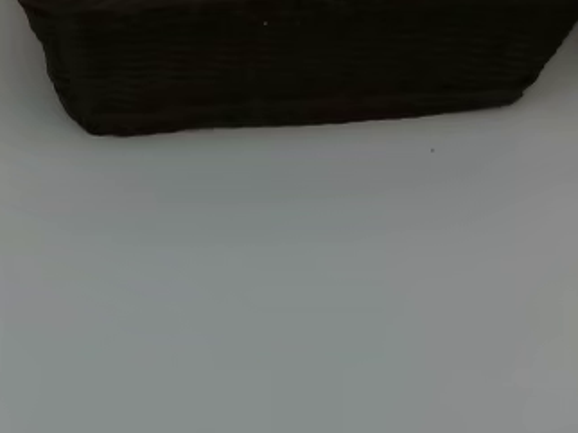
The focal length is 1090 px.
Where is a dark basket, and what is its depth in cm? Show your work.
Pixel: (332, 35)
Endpoints: (31, 22), (575, 22)
Size in the image = 575 - 31 = 544 px
Physical size ≈ 24.9 cm
Depth = focal length × physical size / size in the image = 1090 × 24.9 / 544 = 49.9 cm
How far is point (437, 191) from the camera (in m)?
0.532
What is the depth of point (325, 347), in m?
0.473
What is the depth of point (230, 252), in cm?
50.1
